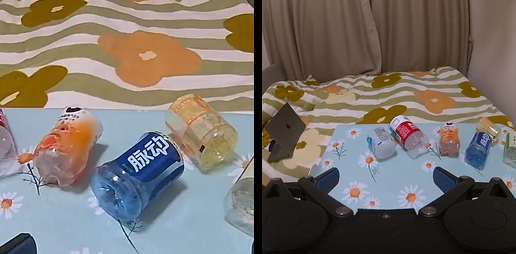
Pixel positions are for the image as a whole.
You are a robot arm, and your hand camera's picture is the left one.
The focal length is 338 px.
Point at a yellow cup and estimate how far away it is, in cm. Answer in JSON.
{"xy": [201, 135], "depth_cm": 38.6}
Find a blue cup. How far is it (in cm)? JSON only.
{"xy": [138, 175], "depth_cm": 33.1}
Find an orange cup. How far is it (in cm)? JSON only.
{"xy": [67, 148], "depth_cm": 35.8}
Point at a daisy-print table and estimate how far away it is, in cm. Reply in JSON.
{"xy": [56, 241], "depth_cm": 34.1}
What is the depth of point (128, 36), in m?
0.98
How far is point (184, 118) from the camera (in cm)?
40.6
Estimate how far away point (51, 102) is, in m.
0.74
